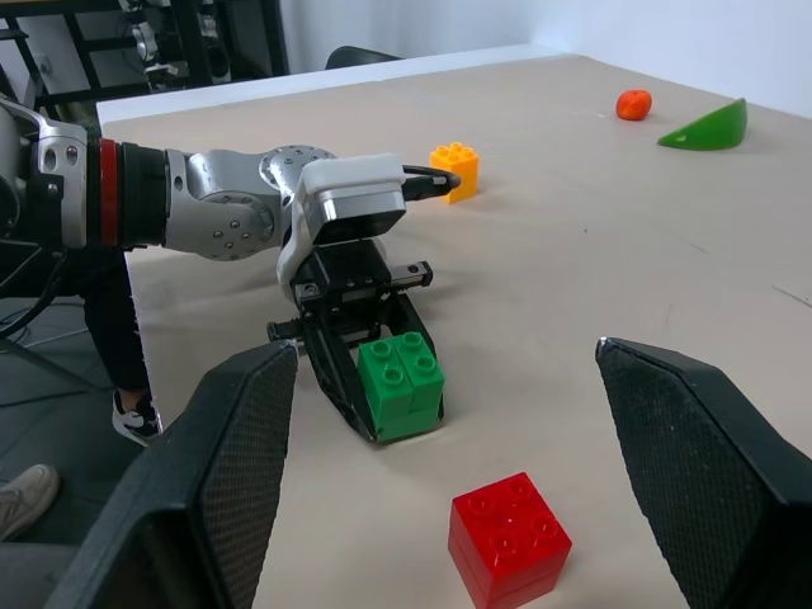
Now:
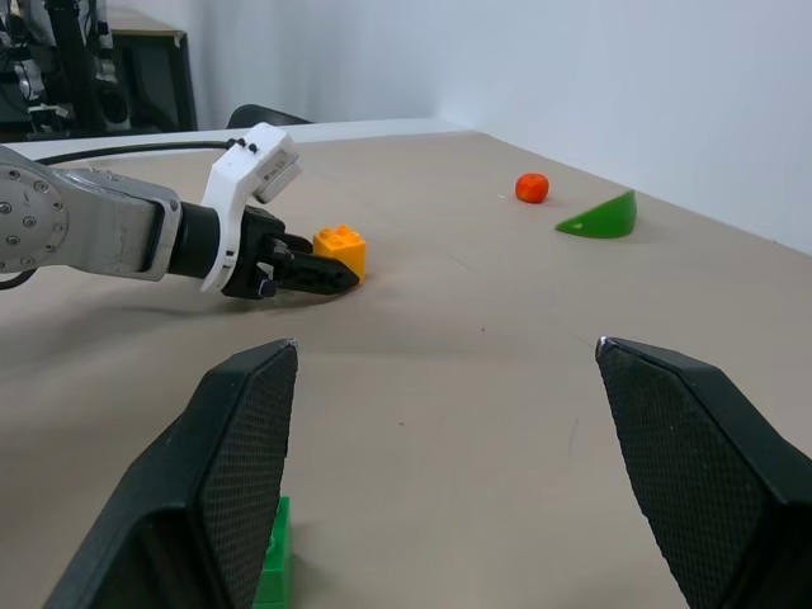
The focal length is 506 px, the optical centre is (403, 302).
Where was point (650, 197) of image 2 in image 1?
[760, 107]
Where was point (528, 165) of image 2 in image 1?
[629, 83]
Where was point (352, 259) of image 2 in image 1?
[467, 173]
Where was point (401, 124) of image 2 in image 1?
[495, 53]
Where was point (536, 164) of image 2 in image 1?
[637, 81]
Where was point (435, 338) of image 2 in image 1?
[543, 239]
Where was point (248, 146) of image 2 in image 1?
moved
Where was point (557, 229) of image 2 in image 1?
[659, 143]
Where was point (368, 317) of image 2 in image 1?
[482, 224]
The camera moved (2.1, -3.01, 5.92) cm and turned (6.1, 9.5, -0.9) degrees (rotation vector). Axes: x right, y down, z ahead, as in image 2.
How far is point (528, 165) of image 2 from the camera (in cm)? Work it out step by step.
Match in image 1: (629, 83)
Lens distortion: small
Corrected for the turn = (629, 83) rotated by (-6.1, -9.5, 0.9) degrees = (531, 157)
Parallax in y = 157 − 165 = -8 px, too small to triangulate
Estimated depth ≈ 78.2 cm
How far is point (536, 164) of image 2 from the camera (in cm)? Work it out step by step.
Match in image 1: (637, 81)
Lens distortion: small
Corrected for the turn = (637, 81) rotated by (-6.1, -9.5, 0.9) degrees = (538, 156)
Parallax in y = 156 − 164 = -8 px, too small to triangulate
Estimated depth ≈ 79.4 cm
